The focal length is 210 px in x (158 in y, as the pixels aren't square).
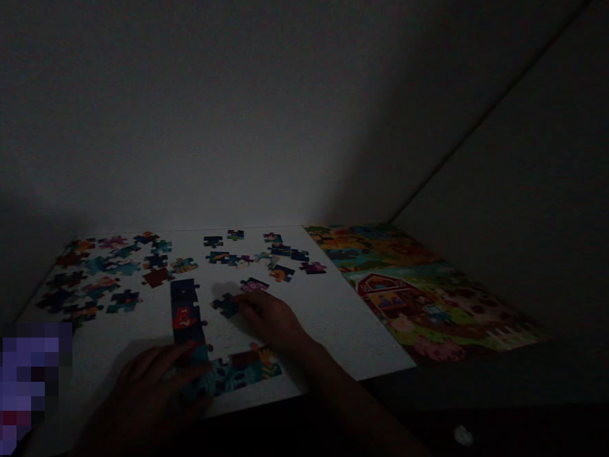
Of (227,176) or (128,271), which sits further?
(227,176)

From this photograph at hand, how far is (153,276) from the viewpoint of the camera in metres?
0.361

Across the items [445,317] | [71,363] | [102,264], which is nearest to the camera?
[71,363]

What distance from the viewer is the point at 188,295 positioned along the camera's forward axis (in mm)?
347

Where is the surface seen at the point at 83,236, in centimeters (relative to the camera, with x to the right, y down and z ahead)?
(-51.3, 2.3, 39.5)

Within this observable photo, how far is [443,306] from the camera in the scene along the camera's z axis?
0.513 meters

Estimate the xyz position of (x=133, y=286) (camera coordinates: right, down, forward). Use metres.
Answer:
(-0.313, 0.144, 0.329)

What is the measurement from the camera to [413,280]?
56.3cm

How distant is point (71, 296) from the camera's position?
27.9 centimetres

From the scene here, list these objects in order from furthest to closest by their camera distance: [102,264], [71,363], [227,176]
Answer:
[227,176] → [102,264] → [71,363]

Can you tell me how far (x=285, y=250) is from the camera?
53.7cm

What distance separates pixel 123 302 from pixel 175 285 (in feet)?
0.297

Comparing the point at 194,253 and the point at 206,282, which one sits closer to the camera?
the point at 206,282

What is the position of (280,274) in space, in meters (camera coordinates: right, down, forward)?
(-0.053, 0.131, 0.460)

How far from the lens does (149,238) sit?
45.0cm

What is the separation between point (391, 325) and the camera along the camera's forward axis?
0.423 meters

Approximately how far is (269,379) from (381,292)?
311 mm

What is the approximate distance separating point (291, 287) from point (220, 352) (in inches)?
7.70

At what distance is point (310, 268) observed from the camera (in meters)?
0.505

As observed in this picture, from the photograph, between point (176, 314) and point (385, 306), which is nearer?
point (176, 314)

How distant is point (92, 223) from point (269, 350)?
1.736 feet

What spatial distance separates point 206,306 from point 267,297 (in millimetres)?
117

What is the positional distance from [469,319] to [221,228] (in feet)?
1.942
